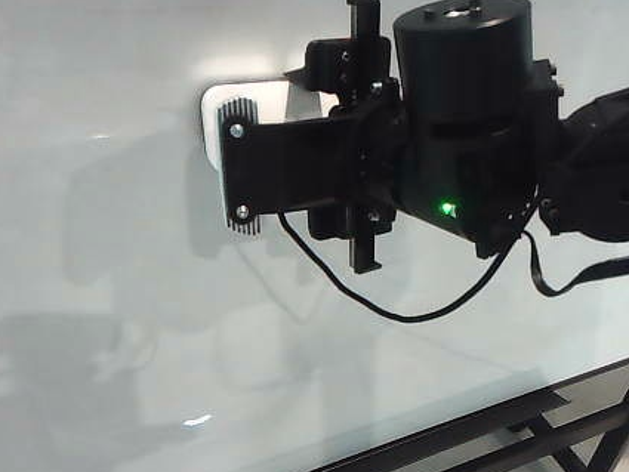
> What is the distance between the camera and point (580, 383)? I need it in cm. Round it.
113 cm
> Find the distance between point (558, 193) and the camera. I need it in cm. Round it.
32 cm
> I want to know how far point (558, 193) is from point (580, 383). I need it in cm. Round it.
91 cm
